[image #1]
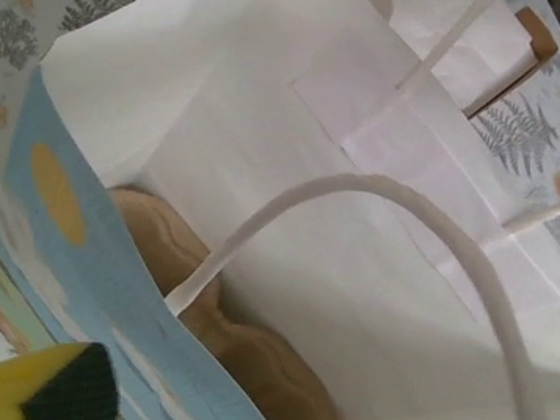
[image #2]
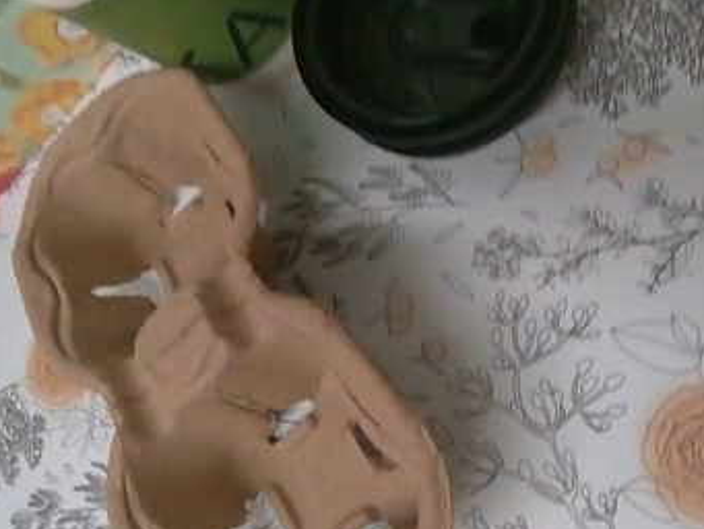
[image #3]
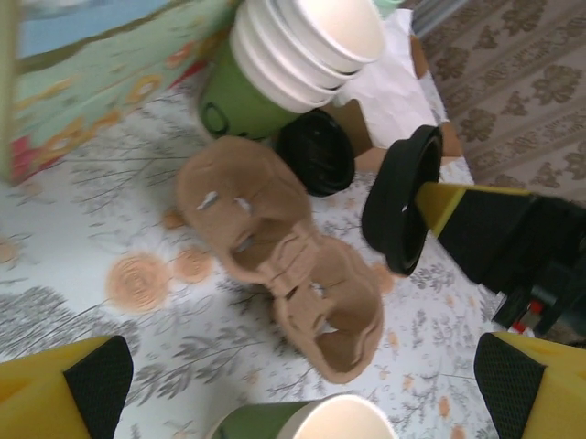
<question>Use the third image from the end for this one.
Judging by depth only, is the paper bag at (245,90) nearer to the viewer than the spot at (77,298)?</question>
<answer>No.</answer>
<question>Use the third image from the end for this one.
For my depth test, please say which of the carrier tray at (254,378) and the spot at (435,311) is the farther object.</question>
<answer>The carrier tray at (254,378).</answer>
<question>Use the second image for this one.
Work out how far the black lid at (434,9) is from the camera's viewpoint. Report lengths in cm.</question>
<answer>26.9 cm.</answer>
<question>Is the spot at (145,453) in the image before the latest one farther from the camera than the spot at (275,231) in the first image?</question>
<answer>No.</answer>
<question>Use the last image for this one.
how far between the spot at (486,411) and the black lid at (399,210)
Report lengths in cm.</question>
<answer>41.1 cm.</answer>
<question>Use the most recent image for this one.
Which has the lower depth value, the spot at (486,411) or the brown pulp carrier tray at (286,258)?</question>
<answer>The brown pulp carrier tray at (286,258).</answer>
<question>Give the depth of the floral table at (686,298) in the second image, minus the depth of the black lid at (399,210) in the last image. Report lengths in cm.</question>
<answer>4.9 cm.</answer>
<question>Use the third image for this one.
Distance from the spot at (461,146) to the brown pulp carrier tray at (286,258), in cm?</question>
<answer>60.2 cm.</answer>
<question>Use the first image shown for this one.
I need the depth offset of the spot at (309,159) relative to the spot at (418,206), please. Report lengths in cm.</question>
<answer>3.7 cm.</answer>
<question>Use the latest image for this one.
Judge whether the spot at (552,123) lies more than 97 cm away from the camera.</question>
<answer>No.</answer>
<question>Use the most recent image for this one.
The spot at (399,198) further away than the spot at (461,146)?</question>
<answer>No.</answer>
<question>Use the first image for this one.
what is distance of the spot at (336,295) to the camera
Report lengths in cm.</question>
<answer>31.9 cm.</answer>
